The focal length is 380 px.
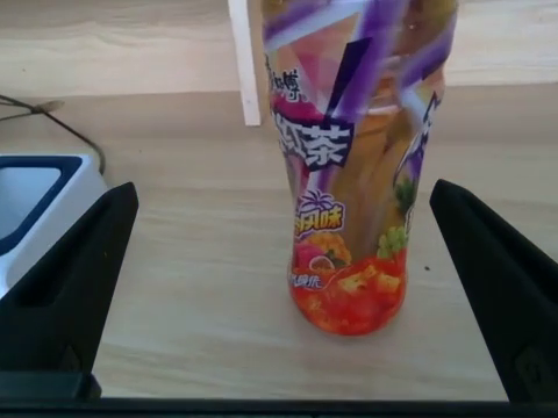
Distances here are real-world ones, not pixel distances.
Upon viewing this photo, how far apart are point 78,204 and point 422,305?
0.23 meters

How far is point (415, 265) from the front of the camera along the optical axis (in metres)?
0.25

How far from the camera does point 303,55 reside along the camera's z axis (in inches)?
4.79

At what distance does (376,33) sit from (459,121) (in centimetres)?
32.8

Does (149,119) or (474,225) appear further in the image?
(149,119)

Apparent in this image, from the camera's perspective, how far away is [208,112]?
1.526ft

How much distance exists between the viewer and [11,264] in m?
0.20

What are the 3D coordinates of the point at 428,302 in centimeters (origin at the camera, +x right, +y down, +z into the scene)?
(8.8, 5.5, 22.7)

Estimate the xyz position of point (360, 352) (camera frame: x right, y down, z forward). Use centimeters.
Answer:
(4.4, 7.8, 20.7)

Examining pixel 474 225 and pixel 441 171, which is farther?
pixel 441 171

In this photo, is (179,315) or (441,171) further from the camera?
(441,171)

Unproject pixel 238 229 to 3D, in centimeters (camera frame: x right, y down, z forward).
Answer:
(-3.1, 1.6, 29.5)

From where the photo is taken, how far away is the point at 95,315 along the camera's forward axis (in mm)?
89

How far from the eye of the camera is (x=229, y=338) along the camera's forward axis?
22.2cm

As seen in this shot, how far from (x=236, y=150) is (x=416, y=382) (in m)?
0.27

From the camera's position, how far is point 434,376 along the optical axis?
19.4 centimetres

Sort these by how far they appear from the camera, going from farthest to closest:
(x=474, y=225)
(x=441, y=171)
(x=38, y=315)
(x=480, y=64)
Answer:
(x=480, y=64)
(x=441, y=171)
(x=474, y=225)
(x=38, y=315)

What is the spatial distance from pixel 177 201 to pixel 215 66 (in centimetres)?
25.1

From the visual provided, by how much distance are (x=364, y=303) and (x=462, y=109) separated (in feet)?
1.04

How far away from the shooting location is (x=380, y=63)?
0.12 metres

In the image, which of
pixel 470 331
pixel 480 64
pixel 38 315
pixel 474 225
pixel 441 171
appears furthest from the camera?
pixel 480 64

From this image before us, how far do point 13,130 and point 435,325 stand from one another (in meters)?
0.56

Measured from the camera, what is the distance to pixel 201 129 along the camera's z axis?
43.2cm
